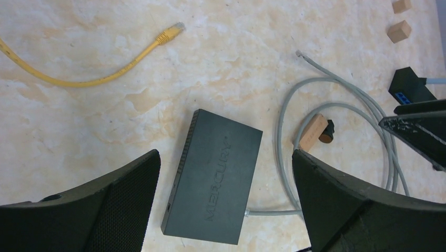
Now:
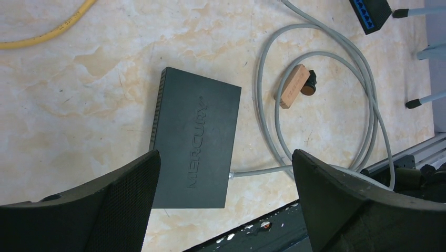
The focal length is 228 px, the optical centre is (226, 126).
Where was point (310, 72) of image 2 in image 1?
[328, 121]
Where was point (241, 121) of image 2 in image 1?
[260, 161]
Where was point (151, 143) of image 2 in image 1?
[178, 174]
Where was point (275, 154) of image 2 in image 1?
[290, 197]
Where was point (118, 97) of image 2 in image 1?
[155, 131]
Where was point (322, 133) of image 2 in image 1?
hidden
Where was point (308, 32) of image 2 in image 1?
[328, 85]
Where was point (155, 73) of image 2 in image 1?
[188, 113]
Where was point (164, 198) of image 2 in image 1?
[182, 226]
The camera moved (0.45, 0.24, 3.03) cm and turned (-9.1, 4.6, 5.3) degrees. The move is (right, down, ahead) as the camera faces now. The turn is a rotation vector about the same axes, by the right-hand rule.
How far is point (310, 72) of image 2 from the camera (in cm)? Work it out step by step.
In image 1: (328, 121)
Lens distortion: small
Corrected for the turn = (328, 121) rotated by (9.1, -4.6, -5.3) degrees = (306, 77)
Parallax in y = 77 - 72 = 5 px, too small to triangulate
Depth ≈ 38.4 cm
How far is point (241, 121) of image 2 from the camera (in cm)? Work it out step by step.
In image 1: (260, 161)
Lens distortion: small
Corrected for the turn = (260, 161) rotated by (9.1, -4.6, -5.3) degrees = (243, 122)
Parallax in x = 243 - 241 = 2 px, too small to triangulate
Depth ≈ 32.9 cm
